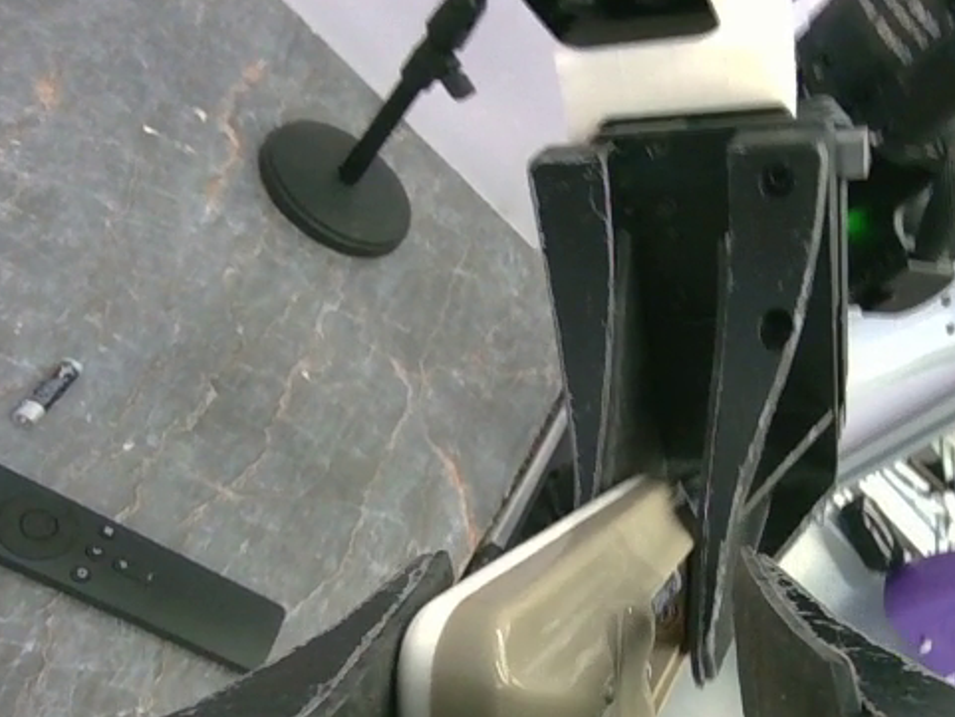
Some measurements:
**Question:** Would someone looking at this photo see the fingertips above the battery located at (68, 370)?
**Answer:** no

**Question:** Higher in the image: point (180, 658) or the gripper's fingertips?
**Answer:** the gripper's fingertips

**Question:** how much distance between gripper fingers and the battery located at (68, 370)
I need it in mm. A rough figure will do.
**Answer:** approximately 381mm

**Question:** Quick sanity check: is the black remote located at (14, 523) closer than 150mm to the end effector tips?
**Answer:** no

